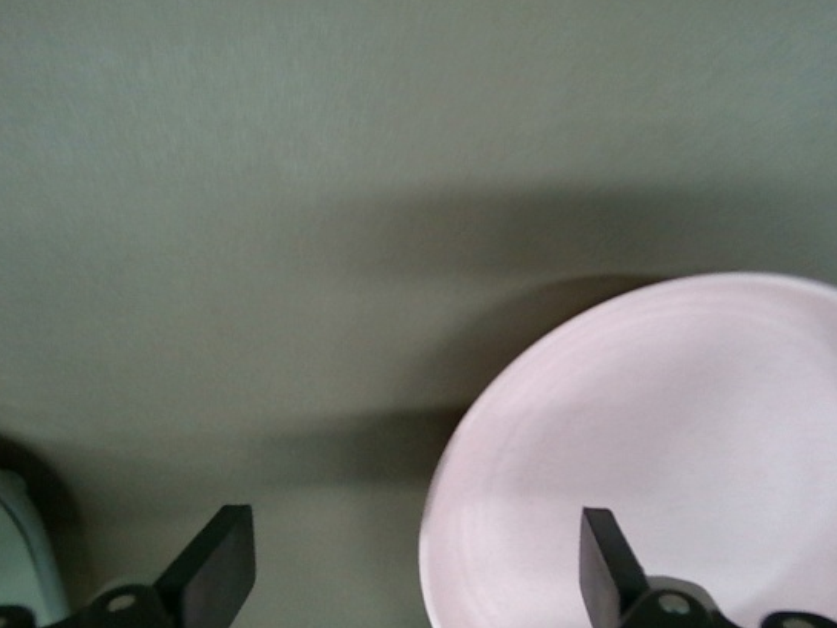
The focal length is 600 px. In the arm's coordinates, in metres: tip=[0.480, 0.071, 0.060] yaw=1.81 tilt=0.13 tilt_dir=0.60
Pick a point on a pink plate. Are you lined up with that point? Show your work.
Pink plate: at (694, 470)
Where the gripper would land: (418, 454)
Offset right in the picture ≈ 0.106 m
Offset up in the picture ≈ -0.010 m
Picture right, in the arm's axes = (cos(yaw), sin(yaw)) = (cos(1.81), sin(1.81)) = (-0.237, 0.972)
Picture up, in the arm's axes = (-sin(yaw), cos(yaw)) = (-0.972, -0.237)
Move = offset right × picture right + offset up × picture up = 0.106 × (-0.237, 0.972) + (-0.010) × (-0.972, -0.237) = (-0.015, 0.105) m
Target = tip + move = (0.480, 0.071) + (-0.015, 0.105) = (0.465, 0.176) m
Length of the move = √((-0.015)² + 0.105²) = 0.106 m
Lined up (within 0.02 m)? 0.106 ≥ 0.02, so no
